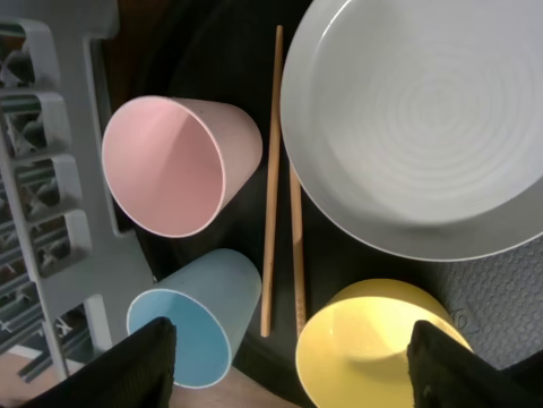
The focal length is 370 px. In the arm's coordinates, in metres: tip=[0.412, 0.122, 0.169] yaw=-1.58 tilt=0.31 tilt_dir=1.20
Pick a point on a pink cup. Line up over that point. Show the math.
Pink cup: pixel (181, 143)
Spot straight below the gripper: (362, 179)
Error right in the picture ≈ -0.124 m
Error up in the picture ≈ 0.021 m
Picture right, in the arm's axes = (cos(yaw), sin(yaw)) = (cos(-1.58), sin(-1.58)) = (-0.009, -1.000)
Picture up, in the arm's axes = (-sin(yaw), cos(yaw)) = (1.000, -0.009)
Move = error right · picture right + error up · picture up = -0.124 · (-0.009, -1.000) + 0.021 · (1.000, -0.009) = (0.022, 0.124) m
Target = tip + move = (0.412, 0.122) + (0.022, 0.124) = (0.434, 0.246) m
Distance to move = √(0.022² + 0.124²) = 0.126 m
Lined up before the move (within 0.02 m)? 0.126 ≥ 0.02, so no
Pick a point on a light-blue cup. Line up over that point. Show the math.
Light-blue cup: pixel (206, 296)
Spot straight below the gripper: (362, 179)
Error right in the picture ≈ -0.083 m
Error up in the picture ≈ -0.065 m
Picture right, in the arm's axes = (cos(yaw), sin(yaw)) = (cos(-1.58), sin(-1.58)) = (-0.009, -1.000)
Picture up, in the arm's axes = (-sin(yaw), cos(yaw)) = (1.000, -0.009)
Move = error right · picture right + error up · picture up = -0.083 · (-0.009, -1.000) + (-0.065) · (1.000, -0.009) = (-0.064, 0.084) m
Target = tip + move = (0.412, 0.122) + (-0.064, 0.084) = (0.348, 0.206) m
Distance to move = √((-0.064)² + 0.084²) = 0.106 m
Lined up before the move (within 0.02 m)? 0.106 ≥ 0.02, so no
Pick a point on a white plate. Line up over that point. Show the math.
White plate: pixel (463, 102)
Spot straight below the gripper: (362, 179)
Error right in the picture ≈ 0.056 m
Error up in the picture ≈ 0.052 m
Picture right, in the arm's axes = (cos(yaw), sin(yaw)) = (cos(-1.58), sin(-1.58)) = (-0.009, -1.000)
Picture up, in the arm's axes = (-sin(yaw), cos(yaw)) = (1.000, -0.009)
Move = error right · picture right + error up · picture up = 0.056 · (-0.009, -1.000) + 0.052 · (1.000, -0.009) = (0.051, -0.056) m
Target = tip + move = (0.412, 0.122) + (0.051, -0.056) = (0.463, 0.066) m
Distance to move = √(0.051² + (-0.056)²) = 0.076 m
Lined up before the move (within 0.02 m)? 0.076 ≥ 0.02, so no
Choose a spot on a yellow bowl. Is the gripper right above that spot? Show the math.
Yellow bowl: pixel (352, 362)
Spot straight below the gripper: (362, 179)
Error right in the picture ≈ 0.003 m
Error up in the picture ≈ -0.151 m
Picture right, in the arm's axes = (cos(yaw), sin(yaw)) = (cos(-1.58), sin(-1.58)) = (-0.009, -1.000)
Picture up, in the arm's axes = (-sin(yaw), cos(yaw)) = (1.000, -0.009)
Move = error right · picture right + error up · picture up = 0.003 · (-0.009, -1.000) + (-0.151) · (1.000, -0.009) = (-0.151, -0.002) m
Target = tip + move = (0.412, 0.122) + (-0.151, -0.002) = (0.261, 0.120) m
Distance to move = √((-0.151)² + (-0.002)²) = 0.151 m
Lined up (within 0.02 m)? 0.151 ≥ 0.02, so no
